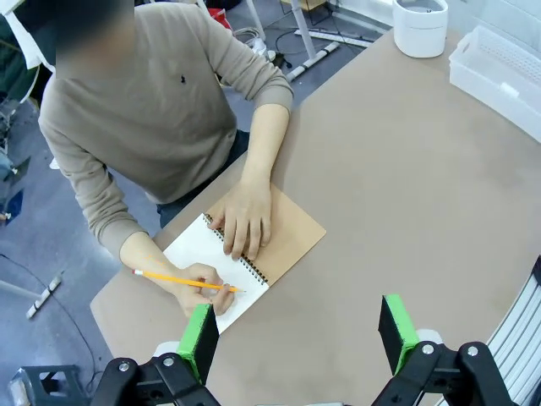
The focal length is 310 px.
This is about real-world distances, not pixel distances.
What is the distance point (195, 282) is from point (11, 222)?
295.8cm

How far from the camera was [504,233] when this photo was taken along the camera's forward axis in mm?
426

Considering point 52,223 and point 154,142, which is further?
point 52,223

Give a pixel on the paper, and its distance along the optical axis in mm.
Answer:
(190,245), 583 mm

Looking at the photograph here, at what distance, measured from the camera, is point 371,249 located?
1.609 ft

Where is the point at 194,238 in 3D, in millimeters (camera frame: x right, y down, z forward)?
(-145, 64, 587)

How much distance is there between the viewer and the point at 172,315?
1.749 feet

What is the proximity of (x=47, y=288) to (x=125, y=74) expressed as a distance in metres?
1.941

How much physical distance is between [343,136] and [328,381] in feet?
1.499

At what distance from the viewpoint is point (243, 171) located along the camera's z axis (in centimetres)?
57.7

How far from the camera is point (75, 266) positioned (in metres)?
1.757

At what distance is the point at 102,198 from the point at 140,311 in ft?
0.825

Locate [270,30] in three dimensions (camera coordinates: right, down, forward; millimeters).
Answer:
(20, -1508, 2323)

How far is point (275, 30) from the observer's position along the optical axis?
2.299m

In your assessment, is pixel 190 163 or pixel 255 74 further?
pixel 190 163

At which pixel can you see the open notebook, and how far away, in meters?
[292,236], 0.539 meters

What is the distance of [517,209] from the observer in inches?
17.02

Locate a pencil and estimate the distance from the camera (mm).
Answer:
(174,278), 493 mm

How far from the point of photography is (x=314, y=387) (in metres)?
0.418

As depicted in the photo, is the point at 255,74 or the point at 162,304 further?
the point at 255,74
